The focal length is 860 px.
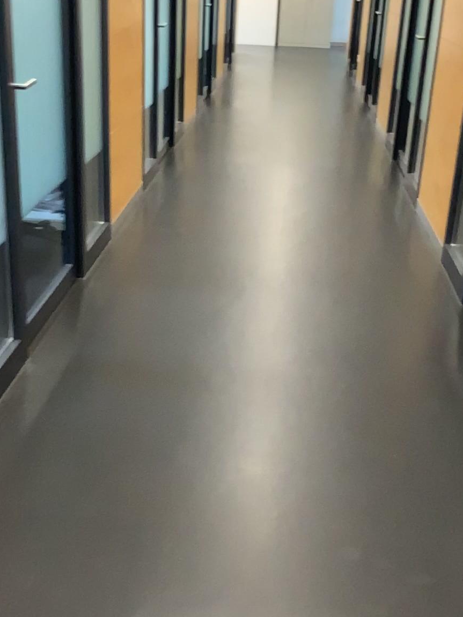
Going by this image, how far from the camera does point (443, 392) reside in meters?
3.17

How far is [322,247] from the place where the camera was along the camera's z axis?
15.5 ft

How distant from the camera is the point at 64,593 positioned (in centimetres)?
209

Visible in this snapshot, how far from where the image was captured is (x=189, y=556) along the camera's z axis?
2.24 metres

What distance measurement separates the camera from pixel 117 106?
15.6 feet

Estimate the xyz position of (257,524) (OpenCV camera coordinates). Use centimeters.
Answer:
(7, 60, 239)

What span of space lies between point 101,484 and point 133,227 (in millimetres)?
2617

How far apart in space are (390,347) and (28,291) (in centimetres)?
156

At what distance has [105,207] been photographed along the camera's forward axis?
15.4 ft

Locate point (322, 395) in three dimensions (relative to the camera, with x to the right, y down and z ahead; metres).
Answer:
(0.33, 0.32, 3.10)

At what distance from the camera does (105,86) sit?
4.52 metres

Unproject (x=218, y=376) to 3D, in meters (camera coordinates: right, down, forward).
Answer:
(-0.05, 0.25, 3.20)

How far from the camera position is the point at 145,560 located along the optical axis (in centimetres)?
222

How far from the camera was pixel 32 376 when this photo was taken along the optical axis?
313 centimetres

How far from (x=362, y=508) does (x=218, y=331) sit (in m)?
1.28

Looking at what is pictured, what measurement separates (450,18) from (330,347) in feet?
7.66
